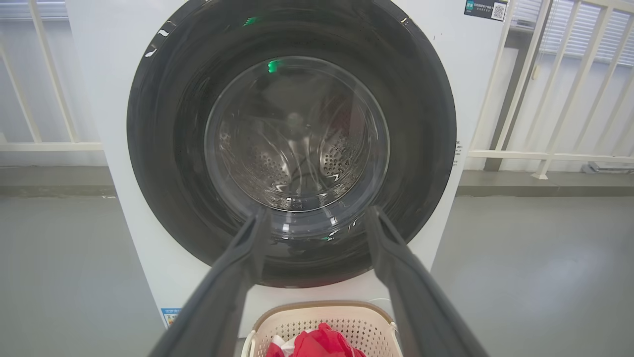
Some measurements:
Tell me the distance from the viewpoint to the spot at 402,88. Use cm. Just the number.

35.1

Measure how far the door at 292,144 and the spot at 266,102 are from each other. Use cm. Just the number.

8.5

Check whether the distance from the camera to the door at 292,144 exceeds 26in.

nope

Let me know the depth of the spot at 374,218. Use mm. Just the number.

96

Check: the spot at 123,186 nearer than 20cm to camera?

nope

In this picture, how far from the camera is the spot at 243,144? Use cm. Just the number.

42.6

